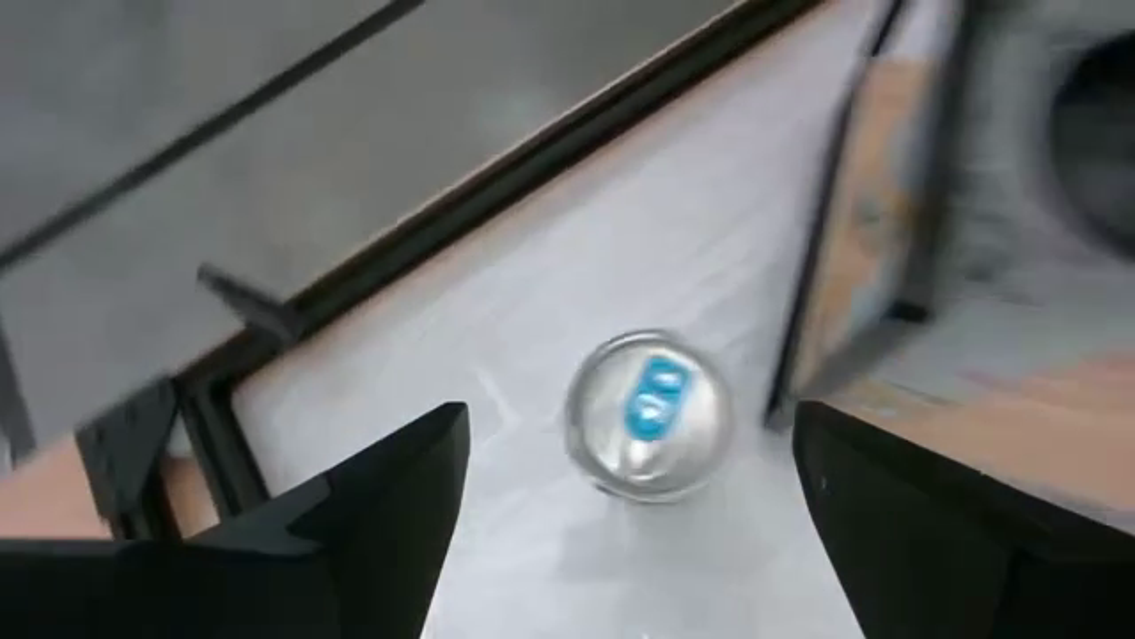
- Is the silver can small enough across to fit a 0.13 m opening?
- yes
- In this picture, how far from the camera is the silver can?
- around 0.181 m
